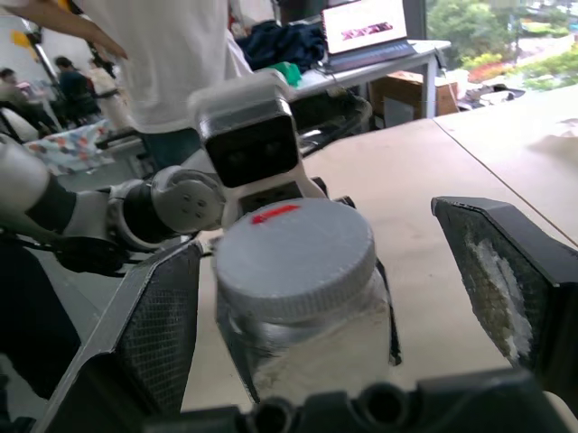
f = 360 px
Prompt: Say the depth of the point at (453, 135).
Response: The range from the camera to the point at (453, 135) is 557 millimetres.

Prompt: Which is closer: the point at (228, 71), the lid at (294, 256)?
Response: Comparing the point at (228, 71) with the lid at (294, 256), the nearer to the camera is the lid at (294, 256).

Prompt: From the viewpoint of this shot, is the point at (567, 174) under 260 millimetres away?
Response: no

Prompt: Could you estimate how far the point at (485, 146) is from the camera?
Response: From the lens, the point at (485, 146) is about 503 millimetres away.

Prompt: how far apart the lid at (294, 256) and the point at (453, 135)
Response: distance from the lid at (294, 256) to the point at (453, 135) is roughly 553 millimetres

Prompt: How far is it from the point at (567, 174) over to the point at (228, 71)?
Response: The actual distance between the point at (567, 174) and the point at (228, 71) is close to 855 millimetres.

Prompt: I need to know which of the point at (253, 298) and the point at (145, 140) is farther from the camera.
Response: Between the point at (253, 298) and the point at (145, 140), the one lying at greater depth is the point at (145, 140).

